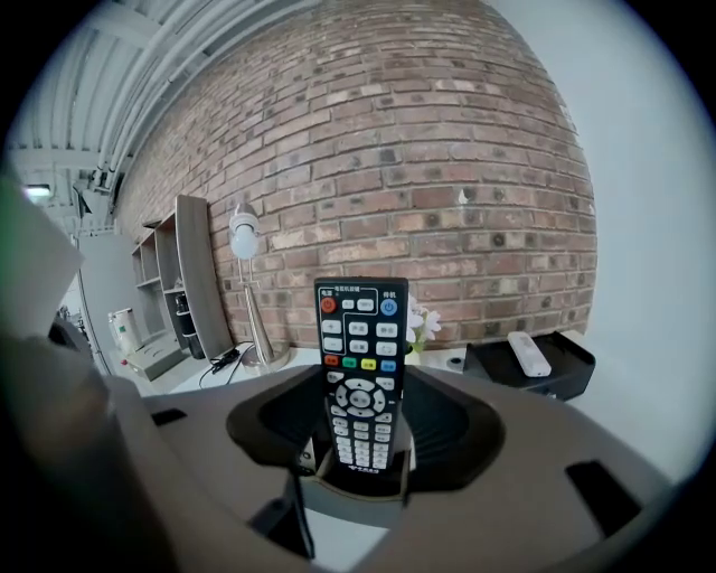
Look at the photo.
[request] Ranking pixel [491, 264] and the remote control at [361, 385] by distance from the camera, which comes out farther?
[reply] Pixel [491, 264]
[request] Which sits in front relative to the camera, pixel [452, 168] or pixel [299, 191]?
[reply] Pixel [452, 168]
[request] Is it pixel [342, 334] or pixel [459, 315] that's farther from the camera?
[reply] Pixel [459, 315]
[request] Find the distance between the remote control at [361, 385] and pixel [459, 315].
[reply] 16.2 inches
[request] Along the viewing direction, how far away is pixel [425, 414]?
[reply] 2.7 inches
